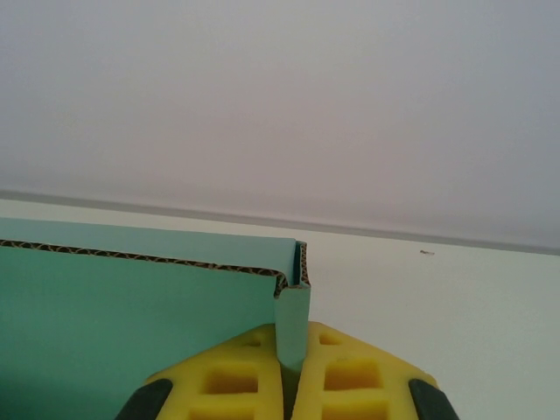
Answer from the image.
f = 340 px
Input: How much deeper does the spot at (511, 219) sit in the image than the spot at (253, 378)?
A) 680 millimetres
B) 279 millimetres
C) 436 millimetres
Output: C) 436 millimetres
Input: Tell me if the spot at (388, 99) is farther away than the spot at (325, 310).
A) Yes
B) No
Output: A) Yes
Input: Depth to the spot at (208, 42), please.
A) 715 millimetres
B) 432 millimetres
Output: B) 432 millimetres
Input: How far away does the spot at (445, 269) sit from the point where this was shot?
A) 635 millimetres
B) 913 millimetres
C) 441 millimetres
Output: C) 441 millimetres
